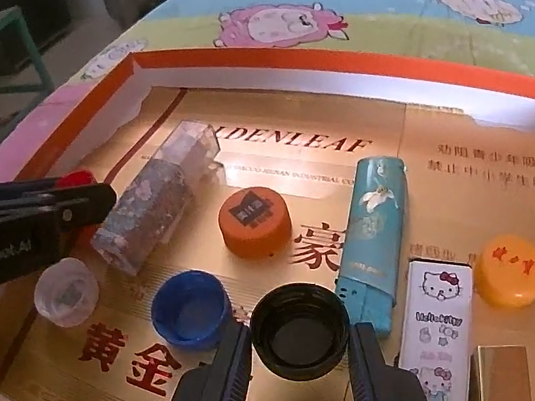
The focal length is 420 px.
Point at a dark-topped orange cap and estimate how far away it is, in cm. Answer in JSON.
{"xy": [254, 221], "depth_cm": 17.0}
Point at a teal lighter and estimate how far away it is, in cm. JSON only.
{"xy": [372, 237], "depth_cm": 16.1}
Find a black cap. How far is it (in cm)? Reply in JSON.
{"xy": [301, 330], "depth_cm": 13.1}
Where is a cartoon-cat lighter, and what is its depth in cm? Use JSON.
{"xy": [437, 329], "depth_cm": 13.5}
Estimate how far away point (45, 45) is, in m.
2.130
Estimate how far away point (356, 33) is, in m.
0.312
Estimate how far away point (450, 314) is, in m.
0.138
